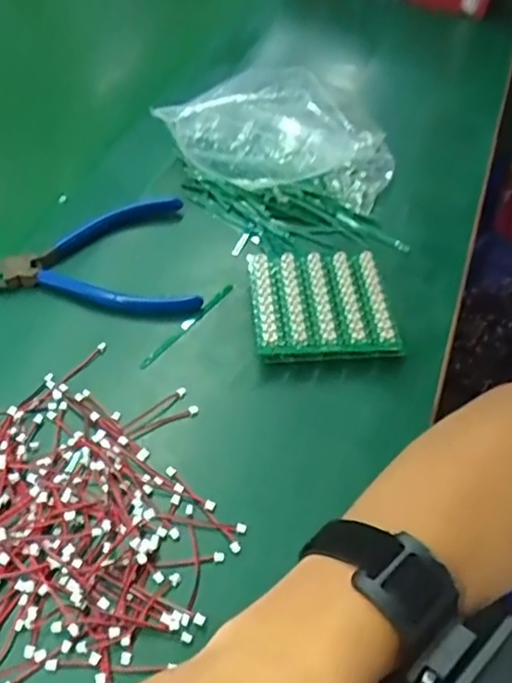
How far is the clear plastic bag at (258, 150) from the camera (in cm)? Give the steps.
Endpoints: (152, 110), (393, 163)
Real size ≈ 19.4 cm
Size in pixels = sqrt((393 - 152)^2 + (163 - 110)^2) = 247 px
Focal length ≈ 610 px
Depth = focal length * real size / size in pixels = 610 * 19.4 / 247 = 47.9 cm
